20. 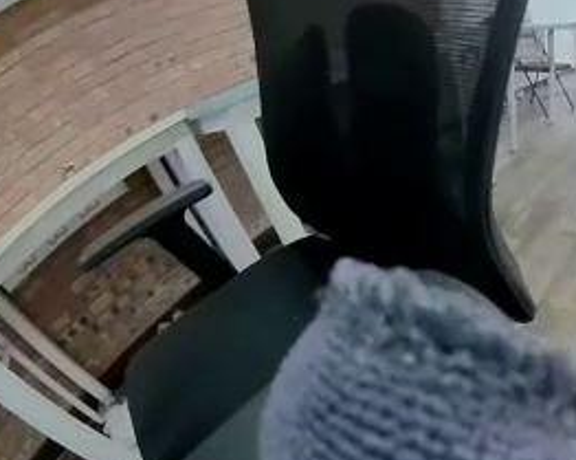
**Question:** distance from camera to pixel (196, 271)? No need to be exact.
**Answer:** 66 centimetres

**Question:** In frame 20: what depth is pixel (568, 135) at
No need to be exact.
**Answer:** 184 centimetres

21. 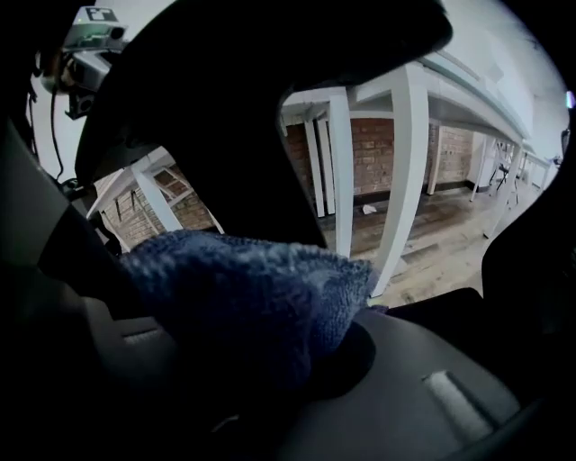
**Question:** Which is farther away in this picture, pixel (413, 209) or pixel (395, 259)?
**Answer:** pixel (395, 259)

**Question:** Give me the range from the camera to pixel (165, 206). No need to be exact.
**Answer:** 48 centimetres

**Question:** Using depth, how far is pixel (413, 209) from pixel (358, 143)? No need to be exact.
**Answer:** 85 centimetres

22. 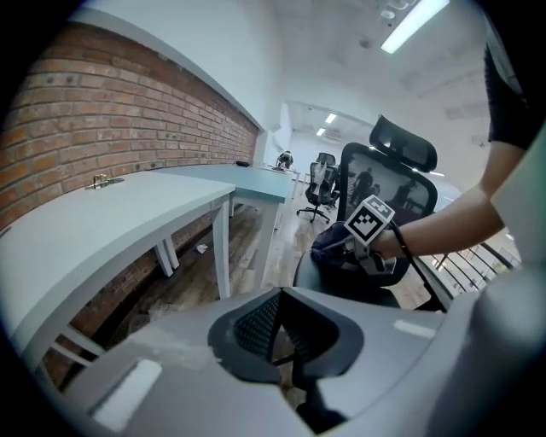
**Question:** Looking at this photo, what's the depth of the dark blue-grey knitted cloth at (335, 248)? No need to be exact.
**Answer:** 31 centimetres

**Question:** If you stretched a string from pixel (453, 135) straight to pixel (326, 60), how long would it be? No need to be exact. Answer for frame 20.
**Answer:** 22 centimetres

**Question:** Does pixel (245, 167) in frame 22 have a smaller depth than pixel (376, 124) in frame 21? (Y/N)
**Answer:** N

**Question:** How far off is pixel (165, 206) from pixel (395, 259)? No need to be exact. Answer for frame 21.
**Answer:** 92 centimetres

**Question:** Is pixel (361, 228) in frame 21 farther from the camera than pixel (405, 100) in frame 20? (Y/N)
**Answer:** Y

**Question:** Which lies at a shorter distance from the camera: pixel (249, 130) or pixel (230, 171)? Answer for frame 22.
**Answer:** pixel (230, 171)

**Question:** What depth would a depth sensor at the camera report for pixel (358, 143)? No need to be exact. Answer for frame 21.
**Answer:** 84 centimetres

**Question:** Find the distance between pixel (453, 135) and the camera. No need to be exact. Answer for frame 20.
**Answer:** 29 centimetres

